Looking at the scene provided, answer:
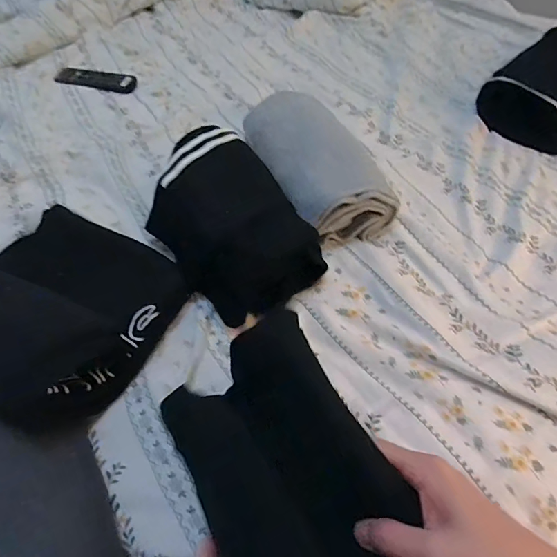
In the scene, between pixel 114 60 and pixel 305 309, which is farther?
pixel 114 60

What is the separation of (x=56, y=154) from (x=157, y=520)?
577 millimetres

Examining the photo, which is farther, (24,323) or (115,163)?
(115,163)

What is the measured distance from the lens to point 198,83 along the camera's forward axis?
2.547ft

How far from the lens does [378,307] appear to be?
18.78 inches

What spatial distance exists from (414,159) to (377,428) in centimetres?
41.6

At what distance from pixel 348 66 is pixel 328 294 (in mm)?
527

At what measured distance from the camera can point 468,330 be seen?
0.458 meters

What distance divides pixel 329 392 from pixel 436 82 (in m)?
0.673

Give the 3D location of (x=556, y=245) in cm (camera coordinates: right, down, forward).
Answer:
(34.8, -4.1, 51.2)

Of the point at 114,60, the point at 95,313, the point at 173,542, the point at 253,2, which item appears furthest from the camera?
the point at 253,2

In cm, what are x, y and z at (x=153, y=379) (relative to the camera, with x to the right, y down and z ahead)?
(-13.4, 10.8, 43.8)

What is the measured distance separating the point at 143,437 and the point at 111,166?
0.411m

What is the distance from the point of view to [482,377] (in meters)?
0.405

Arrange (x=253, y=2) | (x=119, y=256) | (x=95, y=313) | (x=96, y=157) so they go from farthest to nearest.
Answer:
(x=253, y=2) > (x=96, y=157) > (x=119, y=256) > (x=95, y=313)

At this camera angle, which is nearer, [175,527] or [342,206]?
[175,527]

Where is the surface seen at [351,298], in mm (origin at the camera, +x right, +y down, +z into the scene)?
(87, 24, 489)

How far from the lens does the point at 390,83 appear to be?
74.4 centimetres

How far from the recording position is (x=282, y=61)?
82.8 cm

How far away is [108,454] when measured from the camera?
0.394m

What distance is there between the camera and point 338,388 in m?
0.424

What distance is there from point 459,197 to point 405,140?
0.145 meters

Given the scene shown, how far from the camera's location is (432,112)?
69.1 cm
